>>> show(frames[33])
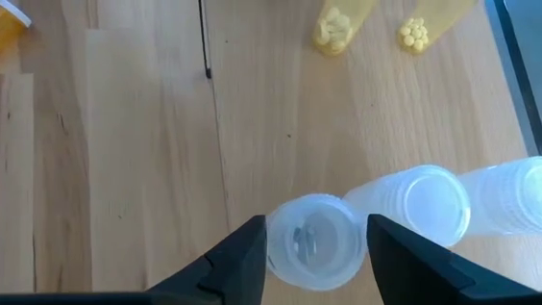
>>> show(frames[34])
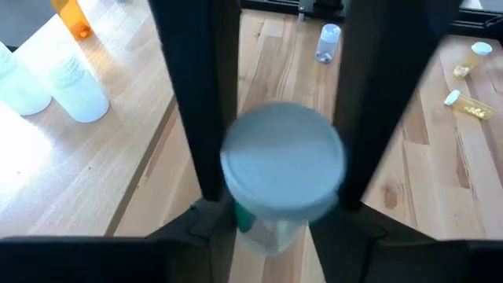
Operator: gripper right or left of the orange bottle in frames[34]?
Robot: right
